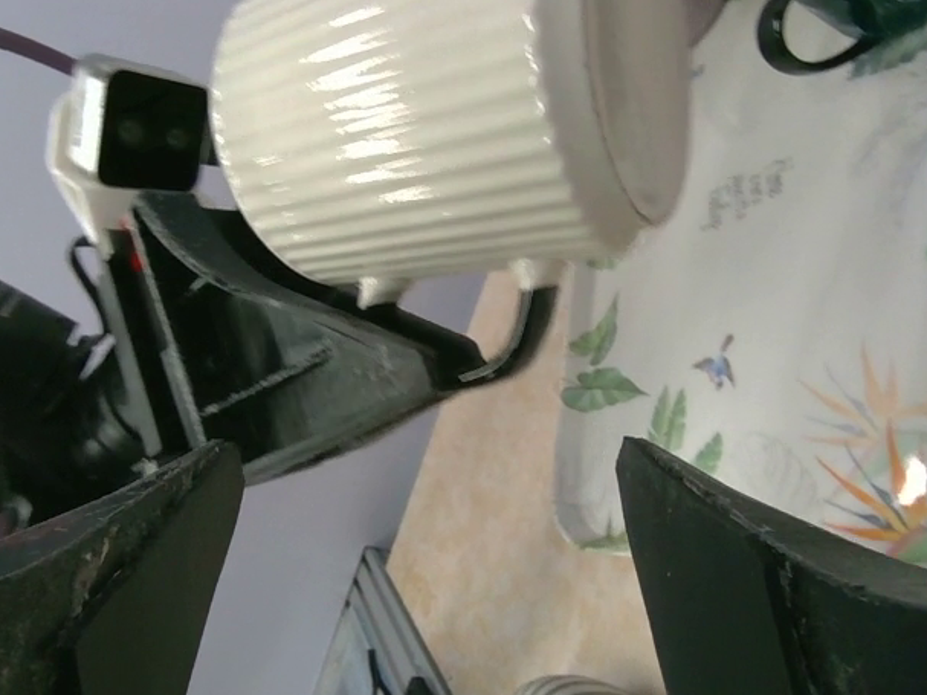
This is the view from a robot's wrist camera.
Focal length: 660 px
Prompt: Suppose a toy car drives from the black mug seen at [885, 25] straight to the photo's right side. Does it have to cross the middle of the photo?
Response: no

Prompt: In the image, which direction should the white ribbed ceramic mug seen at [452, 127] be nudged to increase its distance from the black mug seen at [885, 25], right or left?
Response: left

